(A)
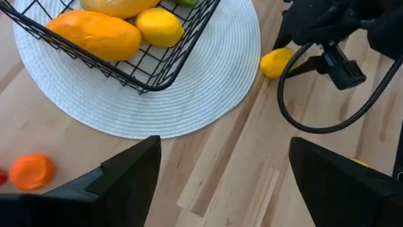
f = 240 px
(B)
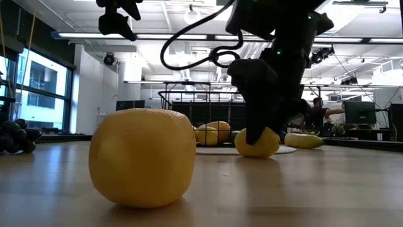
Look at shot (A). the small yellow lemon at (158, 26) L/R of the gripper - Left
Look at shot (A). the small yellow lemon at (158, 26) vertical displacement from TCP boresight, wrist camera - Up: 0.047 meters
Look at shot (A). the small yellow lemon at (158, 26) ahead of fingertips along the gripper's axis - 0.246 meters
